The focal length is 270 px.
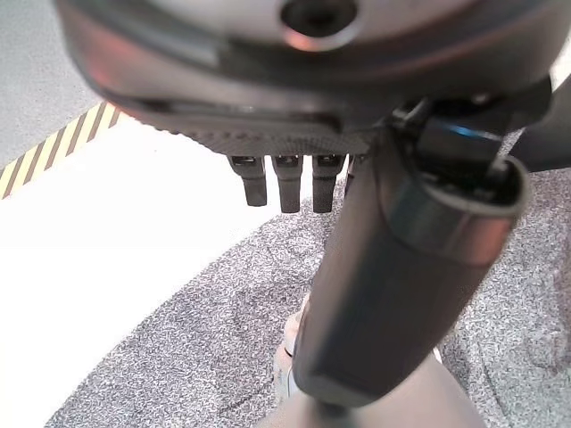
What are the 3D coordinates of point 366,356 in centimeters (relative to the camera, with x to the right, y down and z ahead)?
(1.7, 3.3, 6.9)

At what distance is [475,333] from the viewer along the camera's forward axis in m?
0.458

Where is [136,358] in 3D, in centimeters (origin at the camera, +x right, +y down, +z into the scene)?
(-29.8, 24.1, 49.2)

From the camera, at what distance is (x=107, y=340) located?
50.2 cm

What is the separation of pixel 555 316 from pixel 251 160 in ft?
1.930

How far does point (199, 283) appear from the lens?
0.507 m

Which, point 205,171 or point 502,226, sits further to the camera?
point 205,171

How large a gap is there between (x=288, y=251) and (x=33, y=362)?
0.530m

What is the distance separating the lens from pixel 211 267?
51.1 centimetres

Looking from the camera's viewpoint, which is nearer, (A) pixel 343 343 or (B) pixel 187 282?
(A) pixel 343 343

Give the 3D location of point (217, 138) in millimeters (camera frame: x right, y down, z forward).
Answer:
(-25, -26, 82)

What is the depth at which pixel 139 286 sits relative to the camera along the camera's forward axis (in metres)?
0.515

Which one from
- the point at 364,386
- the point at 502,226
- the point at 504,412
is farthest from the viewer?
the point at 504,412

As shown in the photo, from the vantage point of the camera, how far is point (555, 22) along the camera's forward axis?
0.053m

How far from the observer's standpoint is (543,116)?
5.2 centimetres

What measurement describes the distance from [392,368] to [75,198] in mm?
702

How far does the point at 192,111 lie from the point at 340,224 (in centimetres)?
4.3

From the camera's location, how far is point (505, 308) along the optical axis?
463 millimetres

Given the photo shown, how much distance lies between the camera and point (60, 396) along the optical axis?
49.0 centimetres

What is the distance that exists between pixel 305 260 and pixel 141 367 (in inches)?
13.89

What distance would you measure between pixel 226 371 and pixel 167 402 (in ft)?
0.381

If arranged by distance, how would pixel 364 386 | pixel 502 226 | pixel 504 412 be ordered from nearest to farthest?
pixel 502 226 < pixel 364 386 < pixel 504 412

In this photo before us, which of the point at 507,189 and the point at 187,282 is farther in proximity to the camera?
the point at 187,282
